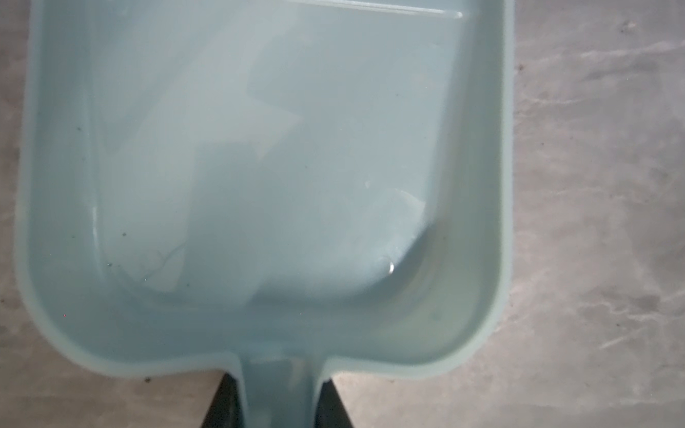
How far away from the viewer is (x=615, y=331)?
0.149m

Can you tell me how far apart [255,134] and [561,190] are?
0.106 m

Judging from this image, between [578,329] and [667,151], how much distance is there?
0.066 meters

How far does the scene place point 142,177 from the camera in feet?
0.302

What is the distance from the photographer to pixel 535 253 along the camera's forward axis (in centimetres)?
13.6

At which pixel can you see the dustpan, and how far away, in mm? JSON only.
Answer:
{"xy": [265, 148], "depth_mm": 101}

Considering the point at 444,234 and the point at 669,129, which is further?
the point at 669,129

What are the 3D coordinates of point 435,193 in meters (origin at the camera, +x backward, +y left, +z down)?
(-0.119, -0.028, -0.007)

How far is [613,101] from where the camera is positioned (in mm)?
136

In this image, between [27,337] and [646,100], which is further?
[646,100]

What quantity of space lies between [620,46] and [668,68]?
20 mm

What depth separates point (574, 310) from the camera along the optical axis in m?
0.143

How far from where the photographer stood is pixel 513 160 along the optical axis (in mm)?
129

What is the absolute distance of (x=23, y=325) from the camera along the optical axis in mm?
90

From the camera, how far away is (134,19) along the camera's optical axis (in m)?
0.087

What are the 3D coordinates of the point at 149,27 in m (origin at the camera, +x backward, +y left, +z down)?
(-0.089, 0.056, -0.051)
